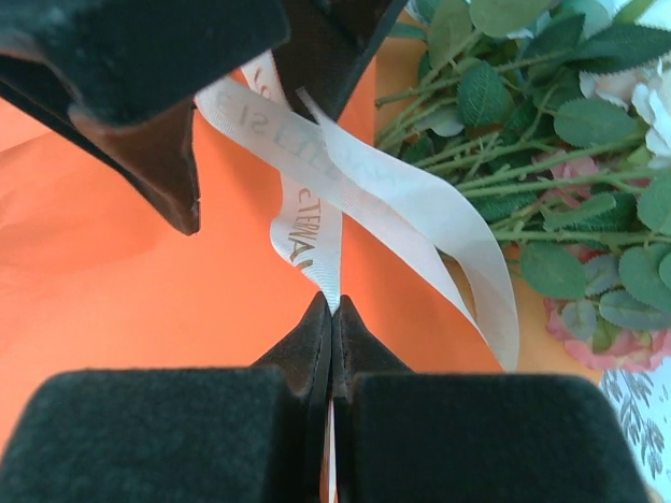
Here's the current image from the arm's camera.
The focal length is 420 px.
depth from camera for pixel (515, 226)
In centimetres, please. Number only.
22.3
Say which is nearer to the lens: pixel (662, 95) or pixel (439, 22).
pixel (662, 95)
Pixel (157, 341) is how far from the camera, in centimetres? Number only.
19.3
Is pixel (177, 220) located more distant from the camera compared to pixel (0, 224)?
no
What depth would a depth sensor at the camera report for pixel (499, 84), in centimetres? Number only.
24.8
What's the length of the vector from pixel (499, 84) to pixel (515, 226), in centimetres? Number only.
9.0
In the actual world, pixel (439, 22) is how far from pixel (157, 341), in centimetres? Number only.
24.8
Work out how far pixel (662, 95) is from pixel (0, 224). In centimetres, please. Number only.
32.7
